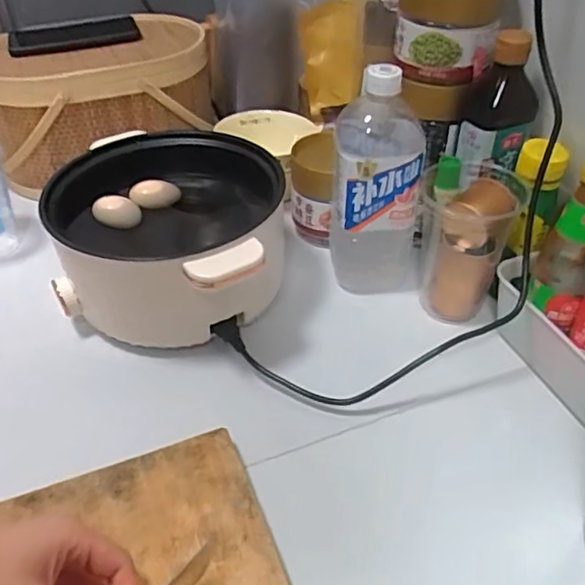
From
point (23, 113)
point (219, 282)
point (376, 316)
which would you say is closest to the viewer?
point (219, 282)

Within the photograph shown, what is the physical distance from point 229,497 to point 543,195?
0.375m

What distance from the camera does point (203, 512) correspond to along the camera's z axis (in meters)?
0.434

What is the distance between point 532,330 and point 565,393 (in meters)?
0.063

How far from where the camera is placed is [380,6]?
64.5 centimetres

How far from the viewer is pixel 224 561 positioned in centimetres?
40.7

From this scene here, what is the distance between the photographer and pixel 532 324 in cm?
54.6

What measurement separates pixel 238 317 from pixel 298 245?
6.39 inches

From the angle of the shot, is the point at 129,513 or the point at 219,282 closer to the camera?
the point at 129,513

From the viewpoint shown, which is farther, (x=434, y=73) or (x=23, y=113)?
(x=23, y=113)

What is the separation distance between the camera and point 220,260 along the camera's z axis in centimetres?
49.0

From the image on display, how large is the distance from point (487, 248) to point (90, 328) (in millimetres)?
389

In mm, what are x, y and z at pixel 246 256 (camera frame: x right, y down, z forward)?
(-38, -29, 494)

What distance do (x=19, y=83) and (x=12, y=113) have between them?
0.040 metres

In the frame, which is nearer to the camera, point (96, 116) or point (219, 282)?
point (219, 282)

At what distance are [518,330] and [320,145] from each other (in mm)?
291

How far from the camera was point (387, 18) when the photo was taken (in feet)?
2.121

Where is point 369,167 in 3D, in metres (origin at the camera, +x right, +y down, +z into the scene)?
(0.068, -0.111, 0.532)

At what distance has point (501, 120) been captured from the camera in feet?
1.817

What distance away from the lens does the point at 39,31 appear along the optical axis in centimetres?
78.8

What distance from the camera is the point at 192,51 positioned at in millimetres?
741

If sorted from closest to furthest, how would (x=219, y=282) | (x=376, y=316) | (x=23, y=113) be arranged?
(x=219, y=282) → (x=376, y=316) → (x=23, y=113)

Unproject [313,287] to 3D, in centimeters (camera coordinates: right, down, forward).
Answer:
(2.2, -0.5, 63.8)
